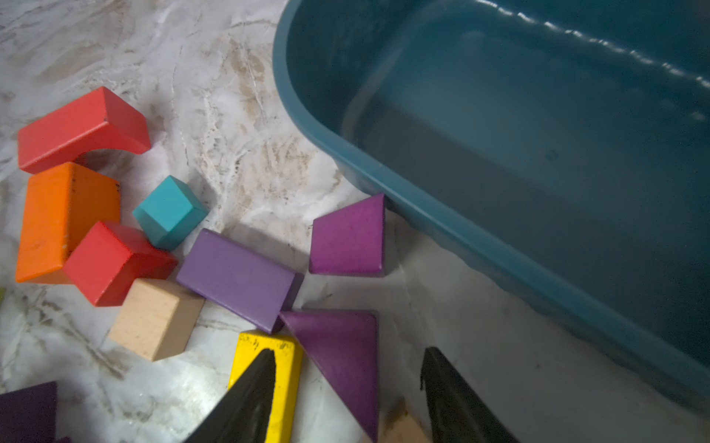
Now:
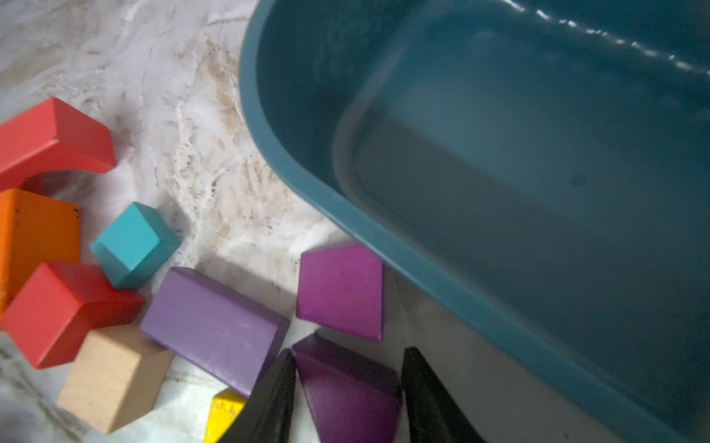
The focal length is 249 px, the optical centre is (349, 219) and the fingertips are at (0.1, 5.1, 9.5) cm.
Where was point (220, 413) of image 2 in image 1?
[246, 344]
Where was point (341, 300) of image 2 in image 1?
[348, 246]
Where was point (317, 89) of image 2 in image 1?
[330, 77]
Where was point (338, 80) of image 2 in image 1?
[347, 72]
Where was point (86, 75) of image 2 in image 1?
[124, 70]
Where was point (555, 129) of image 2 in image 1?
[534, 114]
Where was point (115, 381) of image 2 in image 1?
[158, 319]
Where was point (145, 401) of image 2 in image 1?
[180, 341]
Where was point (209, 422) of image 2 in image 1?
[236, 353]
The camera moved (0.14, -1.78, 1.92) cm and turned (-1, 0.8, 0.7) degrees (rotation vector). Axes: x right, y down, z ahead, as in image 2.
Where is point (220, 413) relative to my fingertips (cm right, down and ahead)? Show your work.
Match in image 1: (246, 344)
Lens distortion: small
Corrected for the turn = (246, 344) rotated by (1, -0.8, -0.7) degrees = (244, 341)
Shift in y = 341 - 413 = -72 px
Pixels from centre = 341 - 219 = 122 px
Depth = (focal length · move down - pixels from centre · move ahead) / shift = (249 · (-1.78) - 122 · 1.92) / (-72) = (-443.22 - 234.24) / (-72) = -677.46 / (-72) = 9.4 cm
Right of the camera ≈ -4.9 cm
Down from the camera ≈ 6.9 cm
From the fingertips = (right, down, depth) - fingertips = (-4.9, 6.9, 9.4) - (0.1, 5.1, 9.5) = (-5.0, 1.8, -0.1) cm
Between the fingers? maybe
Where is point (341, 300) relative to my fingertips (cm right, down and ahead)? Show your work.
Match in image 1: (348, 246)
Lens distortion: small
Corrected for the turn = (348, 246) rotated by (1, -0.8, -0.7) degrees = (345, 242)
Shift in y = 242 - 300 = -58 px
Pixels from centre = 242 - 219 = 23 px
Depth = (focal length · move down - pixels from centre · move ahead) / shift = (249 · (-1.78) - 23 · 1.92) / (-58) = (-443.22 - 44.16) / (-58) = -487.38 / (-58) = 8.4 cm
Right of the camera ≈ -0.3 cm
Down from the camera ≈ 2.5 cm
From the fingertips = (right, down, depth) - fingertips = (-0.3, 2.5, 8.4) - (0.1, 5.1, 9.5) = (-0.4, -2.6, -1.1) cm
Between the fingers? no
